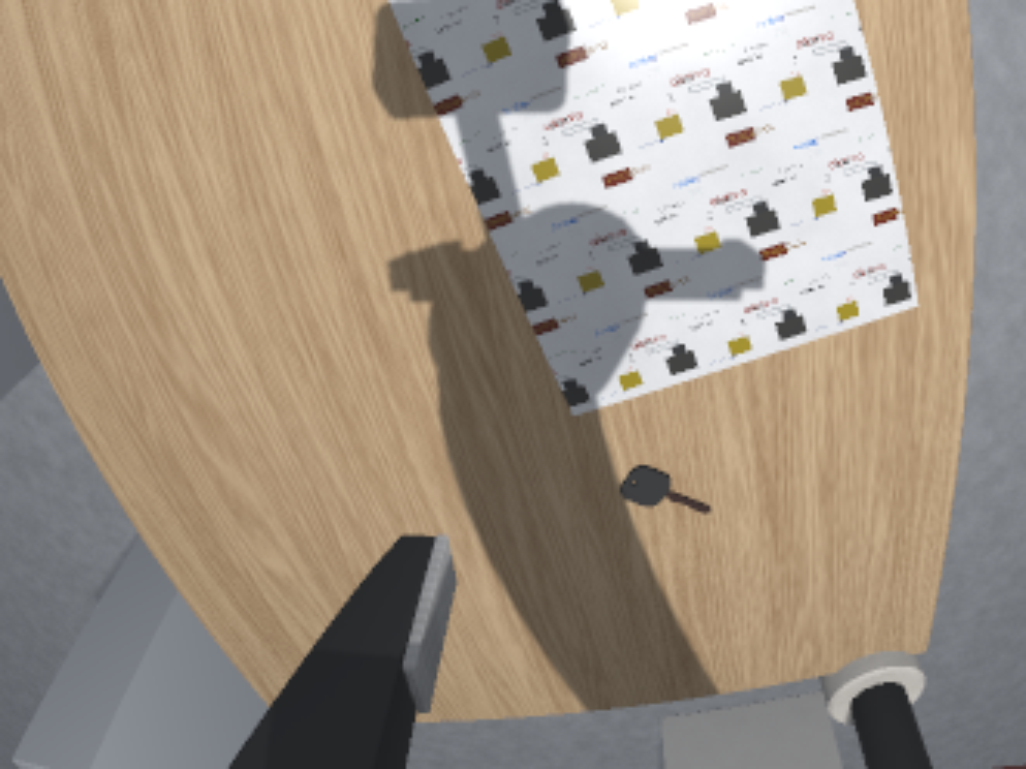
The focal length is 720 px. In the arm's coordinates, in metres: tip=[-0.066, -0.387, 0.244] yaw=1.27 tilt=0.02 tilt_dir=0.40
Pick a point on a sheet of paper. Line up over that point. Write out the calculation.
Sheet of paper: at (652, 88)
Where the gripper would land: (656, 154)
Error right in the image: about -0.003 m
Error up in the image: about 0.034 m
Image right, in the arm's axes = (cos(yaw), sin(yaw)) = (cos(1.27), sin(1.27)) = (0.296, 0.955)
Image up, in the arm's axes = (-sin(yaw), cos(yaw)) = (-0.955, 0.296)
Move = error right * image right + error up * image up = -0.003 * (0.296, 0.955) + 0.034 * (-0.955, 0.296) = (-0.033, 0.007) m
New position = tip + move = (-0.066, -0.387) + (-0.033, 0.007) = (-0.099, -0.380) m
Distance to move = sqrt((-0.033)^2 + 0.007^2) = 0.034 m
Lined up to begin with (within 0.02 m)? 0.034 >= 0.02, so no
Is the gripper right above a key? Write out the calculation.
Key: at (655, 488)
Where the gripper would land: (656, 154)
Error right in the image: about 0.006 m
Error up in the image: about -0.204 m
Image right, in the arm's axes = (cos(yaw), sin(yaw)) = (cos(1.27), sin(1.27)) = (0.296, 0.955)
Image up, in the arm's axes = (-sin(yaw), cos(yaw)) = (-0.955, 0.296)
Move = error right * image right + error up * image up = 0.006 * (0.296, 0.955) + (-0.204) * (-0.955, 0.296) = (0.197, -0.055) m
New position = tip + move = (-0.066, -0.387) + (0.197, -0.055) = (0.131, -0.442) m
Distance to move = sqrt(0.197^2 + (-0.055)^2) = 0.205 m
Lined up (within 0.02 m)? 0.205 >= 0.02, so no
